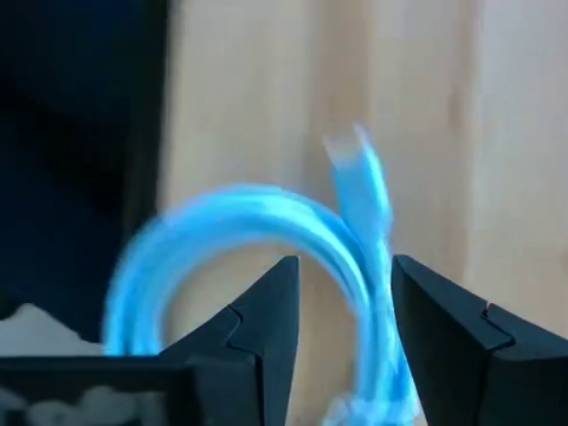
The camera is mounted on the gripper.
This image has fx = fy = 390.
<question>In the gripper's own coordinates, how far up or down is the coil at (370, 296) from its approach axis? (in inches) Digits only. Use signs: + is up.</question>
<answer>-1.1</answer>
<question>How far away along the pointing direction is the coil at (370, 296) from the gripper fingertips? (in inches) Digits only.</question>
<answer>1.3</answer>
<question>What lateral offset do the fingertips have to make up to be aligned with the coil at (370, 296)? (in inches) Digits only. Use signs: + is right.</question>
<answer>+0.4</answer>
